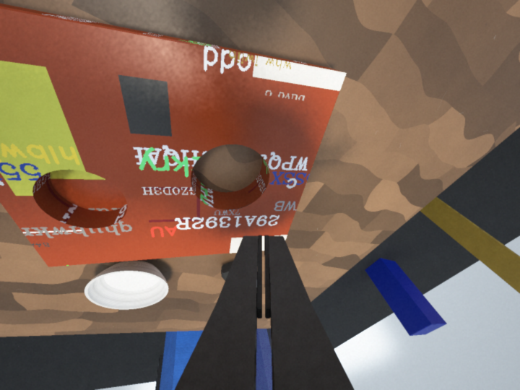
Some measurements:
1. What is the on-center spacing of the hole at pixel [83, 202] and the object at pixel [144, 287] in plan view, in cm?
9
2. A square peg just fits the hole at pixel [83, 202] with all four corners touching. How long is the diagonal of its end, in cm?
4
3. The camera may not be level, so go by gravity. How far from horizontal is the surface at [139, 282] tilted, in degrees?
0
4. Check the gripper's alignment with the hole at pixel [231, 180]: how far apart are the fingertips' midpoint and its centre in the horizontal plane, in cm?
1
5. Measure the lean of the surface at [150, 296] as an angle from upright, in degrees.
30
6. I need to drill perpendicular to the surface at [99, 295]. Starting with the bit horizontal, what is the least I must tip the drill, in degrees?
27
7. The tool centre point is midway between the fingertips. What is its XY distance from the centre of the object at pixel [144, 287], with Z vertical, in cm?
13
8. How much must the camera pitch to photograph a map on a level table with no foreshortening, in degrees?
40
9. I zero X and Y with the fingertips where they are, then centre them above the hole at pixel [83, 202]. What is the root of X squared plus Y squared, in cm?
8
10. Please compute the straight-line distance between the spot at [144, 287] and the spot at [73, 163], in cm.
13
